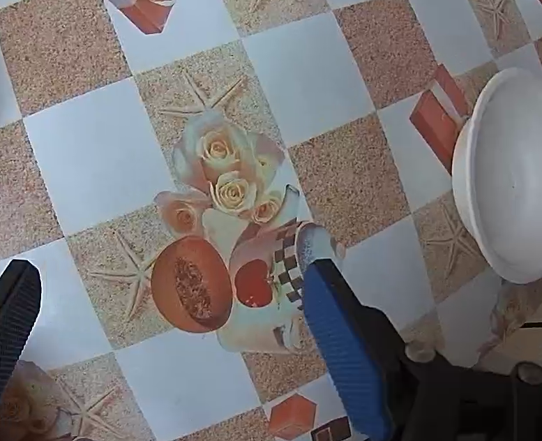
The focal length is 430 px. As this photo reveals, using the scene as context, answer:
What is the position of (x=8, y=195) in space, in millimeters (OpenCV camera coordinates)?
(-142, -11, 204)

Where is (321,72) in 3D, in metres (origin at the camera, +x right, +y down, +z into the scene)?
(0.034, -0.089, 0.253)

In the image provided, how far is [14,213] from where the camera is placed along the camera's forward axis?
20.6cm

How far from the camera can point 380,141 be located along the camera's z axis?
0.268 meters

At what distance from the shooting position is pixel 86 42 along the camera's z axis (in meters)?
0.211

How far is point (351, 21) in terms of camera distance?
25.9 cm

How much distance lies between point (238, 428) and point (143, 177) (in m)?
0.166

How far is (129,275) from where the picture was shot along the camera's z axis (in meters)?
0.227

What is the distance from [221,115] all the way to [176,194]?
0.168ft

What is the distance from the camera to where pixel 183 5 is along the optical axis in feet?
0.742

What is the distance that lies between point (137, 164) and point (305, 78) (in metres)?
0.112

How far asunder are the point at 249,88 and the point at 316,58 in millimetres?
48

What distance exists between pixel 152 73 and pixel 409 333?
231mm

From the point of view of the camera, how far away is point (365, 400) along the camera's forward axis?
8.0 centimetres

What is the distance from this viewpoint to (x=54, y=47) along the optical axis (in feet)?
0.672

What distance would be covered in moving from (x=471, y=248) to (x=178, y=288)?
204mm

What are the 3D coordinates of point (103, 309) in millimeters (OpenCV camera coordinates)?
(-90, 52, 224)

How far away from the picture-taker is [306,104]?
25.1 centimetres
